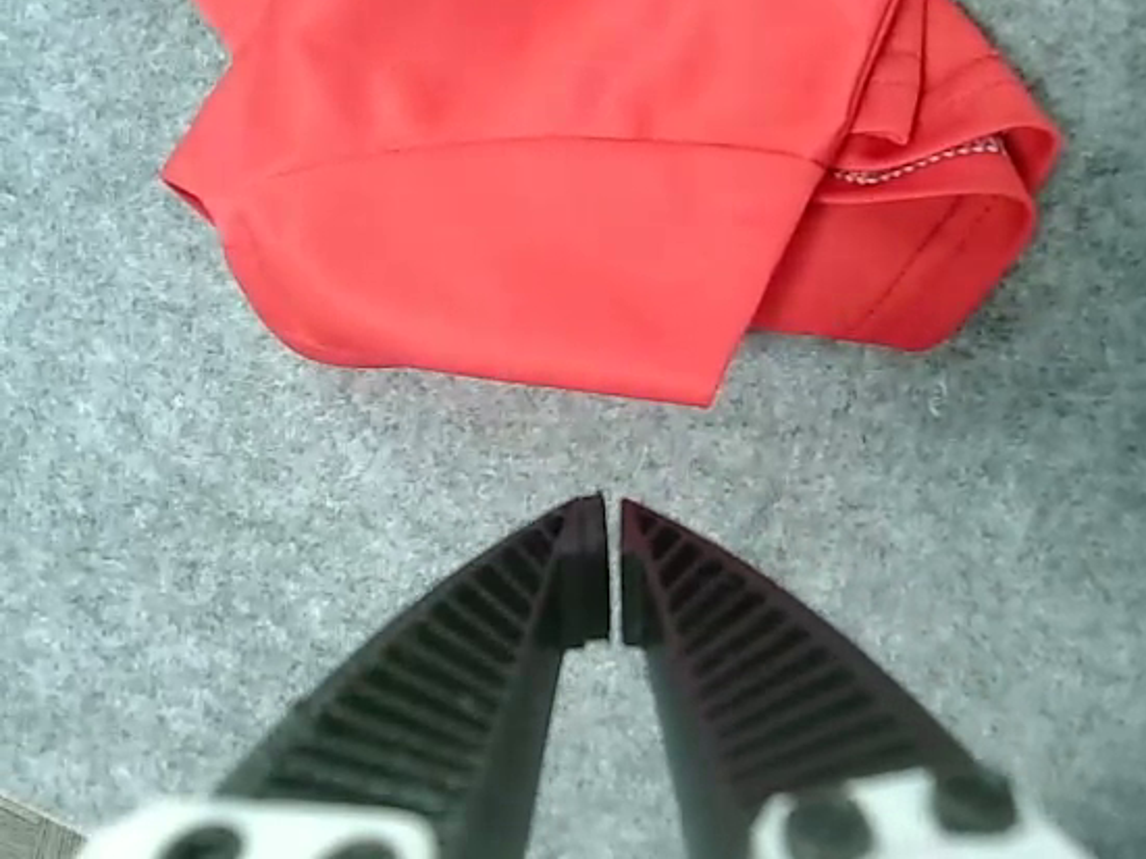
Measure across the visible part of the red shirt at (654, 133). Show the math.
Real span: about 18.6 cm
Opposite edges: (188, 133), (1055, 133)
Apparent span = 1055 - 188 = 867 px
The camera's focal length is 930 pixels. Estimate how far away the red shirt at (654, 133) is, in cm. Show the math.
Depth = focal length * real span / apparent span = 930 * 18.6 / 867 = 20.0 cm
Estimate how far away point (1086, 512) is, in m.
0.204
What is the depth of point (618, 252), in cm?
18.8
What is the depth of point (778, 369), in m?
0.213
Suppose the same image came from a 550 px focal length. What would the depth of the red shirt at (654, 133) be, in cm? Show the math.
Depth = focal length * real span / apparent span = 550 * 18.6 / 867 = 11.8 cm
